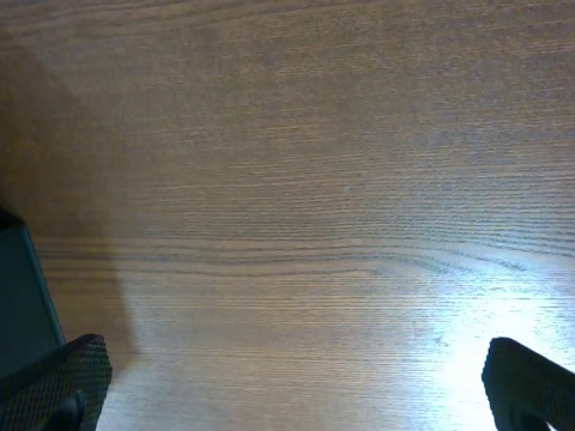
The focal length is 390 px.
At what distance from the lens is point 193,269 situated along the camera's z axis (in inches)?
11.49

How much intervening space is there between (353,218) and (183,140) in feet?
0.412

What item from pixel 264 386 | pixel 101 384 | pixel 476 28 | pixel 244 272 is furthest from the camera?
pixel 264 386

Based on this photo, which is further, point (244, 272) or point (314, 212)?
point (244, 272)

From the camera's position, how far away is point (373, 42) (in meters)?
0.227

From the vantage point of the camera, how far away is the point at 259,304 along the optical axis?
0.962 ft

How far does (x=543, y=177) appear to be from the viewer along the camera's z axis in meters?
0.236

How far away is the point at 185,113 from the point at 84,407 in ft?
0.667

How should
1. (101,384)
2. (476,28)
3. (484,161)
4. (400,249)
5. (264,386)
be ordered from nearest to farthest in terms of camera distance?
1. (101,384)
2. (476,28)
3. (484,161)
4. (400,249)
5. (264,386)

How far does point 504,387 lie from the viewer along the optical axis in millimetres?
85

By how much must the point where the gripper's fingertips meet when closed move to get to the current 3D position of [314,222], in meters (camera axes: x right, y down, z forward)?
(0.017, -0.030, 0.171)

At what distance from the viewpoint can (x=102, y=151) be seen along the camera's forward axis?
10.72 inches

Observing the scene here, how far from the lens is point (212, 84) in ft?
0.812

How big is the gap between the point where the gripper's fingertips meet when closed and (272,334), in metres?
0.213

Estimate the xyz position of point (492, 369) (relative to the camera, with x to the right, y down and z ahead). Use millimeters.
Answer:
(49, 37, 91)

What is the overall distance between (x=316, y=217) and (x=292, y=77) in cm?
9.2

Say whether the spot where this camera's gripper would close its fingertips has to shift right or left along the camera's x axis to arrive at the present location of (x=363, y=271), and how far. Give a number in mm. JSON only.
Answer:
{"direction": "right", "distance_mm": 52}

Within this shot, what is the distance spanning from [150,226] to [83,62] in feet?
0.385

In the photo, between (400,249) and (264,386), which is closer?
(400,249)

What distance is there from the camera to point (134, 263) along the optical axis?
29.8cm

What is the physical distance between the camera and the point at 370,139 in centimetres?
24.4

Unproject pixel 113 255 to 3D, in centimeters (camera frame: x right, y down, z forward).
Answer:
(-13.2, 3.1, 29.8)

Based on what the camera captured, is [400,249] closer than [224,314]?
Yes

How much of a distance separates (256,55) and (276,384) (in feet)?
0.813

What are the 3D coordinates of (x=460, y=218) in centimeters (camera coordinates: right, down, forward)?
(11.3, 0.2, 25.1)

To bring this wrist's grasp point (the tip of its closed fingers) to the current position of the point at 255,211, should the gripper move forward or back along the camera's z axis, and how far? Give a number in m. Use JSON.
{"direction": "forward", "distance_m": 0.175}

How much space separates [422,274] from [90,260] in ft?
0.814
